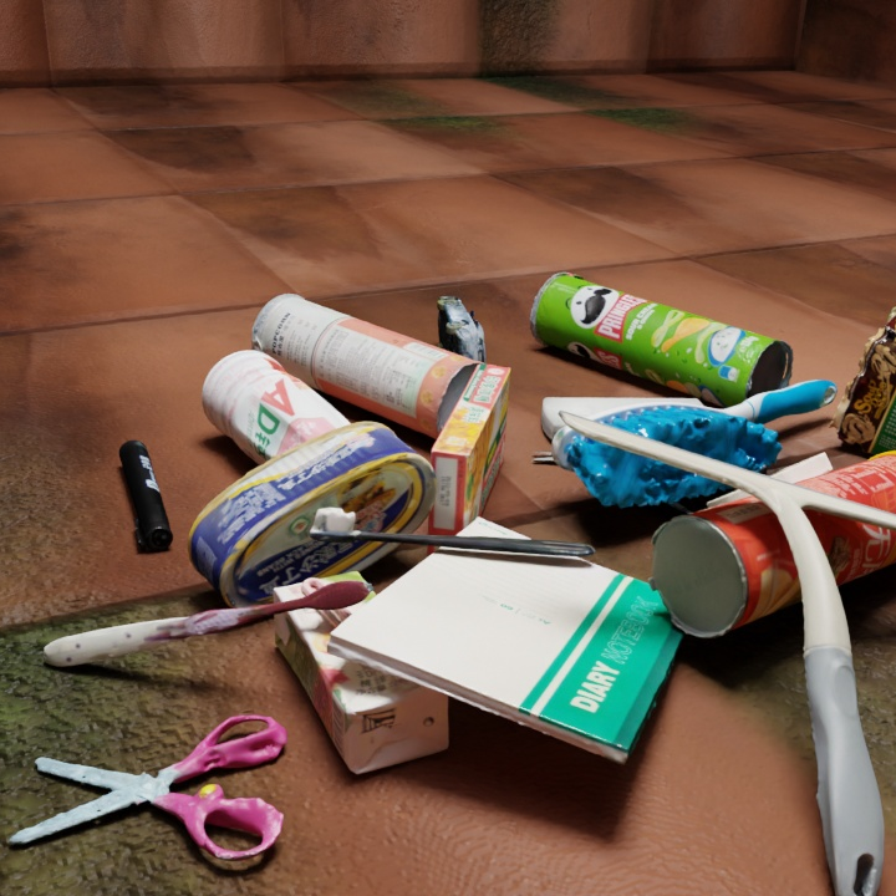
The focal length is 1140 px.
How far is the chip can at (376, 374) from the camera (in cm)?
92.8
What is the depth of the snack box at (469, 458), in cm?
77.9
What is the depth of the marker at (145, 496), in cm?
77.1
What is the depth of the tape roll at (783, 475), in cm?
77.0
